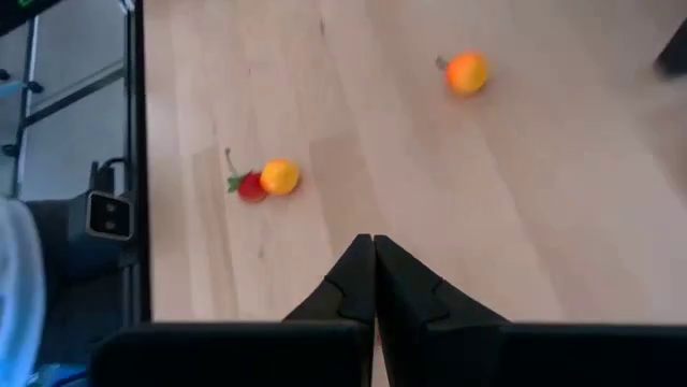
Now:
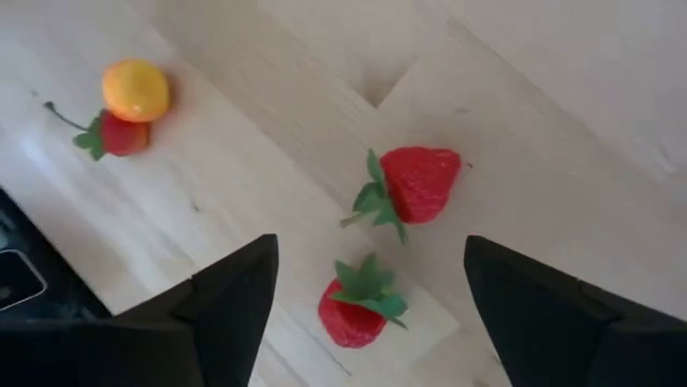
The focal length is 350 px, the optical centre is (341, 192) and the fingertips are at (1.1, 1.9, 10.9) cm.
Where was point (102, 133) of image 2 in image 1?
[243, 182]
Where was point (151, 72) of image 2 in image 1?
[293, 172]
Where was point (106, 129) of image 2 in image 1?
[248, 182]
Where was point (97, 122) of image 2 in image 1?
[245, 175]
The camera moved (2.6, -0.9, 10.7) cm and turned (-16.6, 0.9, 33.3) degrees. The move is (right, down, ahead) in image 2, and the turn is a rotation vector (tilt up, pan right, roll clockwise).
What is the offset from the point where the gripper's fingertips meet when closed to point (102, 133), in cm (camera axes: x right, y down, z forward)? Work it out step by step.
Same point in image 1: (243, 182)
Lens distortion: small
Without the rotation = (243, 182) rotated by (16.6, -0.9, -33.3) degrees = (216, 143)
Shift in x = 216 - 102 = 114 px
Pixels from centre = 216 - 341 = -125 px
Depth = (focal length * move right - pixels from centre * move ahead) / shift = (350 * 2.6 - (-125) * 10.7) / 114 = (910 - (-1337.5)) / 114 = 2247.5 / 114 = 19.7 cm
Right of the camera = (x - centre x) * depth / focal length = (102 - 341) * 19.7 / 350 = -13.5 cm
Down from the camera = (y - centre y) * depth / focal length = (133 - 192) * 19.7 / 350 = -3.3 cm
Offset = (right, down, depth) - fingertips = (-13.5, -3.3, 19.7) - (1.1, 1.9, 10.9) = (-14.6, -5.2, 8.8) cm
Would the fingertips close on that exact spot? no
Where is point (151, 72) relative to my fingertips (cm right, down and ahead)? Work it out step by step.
Same point in image 1: (293, 172)
Lens distortion: small
Without the rotation = (293, 172) rotated by (16.6, -0.9, -33.3) degrees = (252, 105)
Shift in x = 252 - 151 = 101 px
Pixels from centre = 252 - 341 = -89 px
Depth = (focal length * move right - pixels from centre * move ahead) / shift = (350 * 2.6 - (-89) * 10.7) / 101 = (910 - (-952.3)) / 101 = 1862.3 / 101 = 18.4 cm
Right of the camera = (x - centre x) * depth / focal length = (151 - 341) * 18.4 / 350 = -10.0 cm
Down from the camera = (y - centre y) * depth / focal length = (72 - 192) * 18.4 / 350 = -6.3 cm
Offset = (right, down, depth) - fingertips = (-10.0, -6.3, 18.4) - (1.1, 1.9, 10.9) = (-11.1, -8.2, 7.5) cm
Would the fingertips close on that exact spot? no
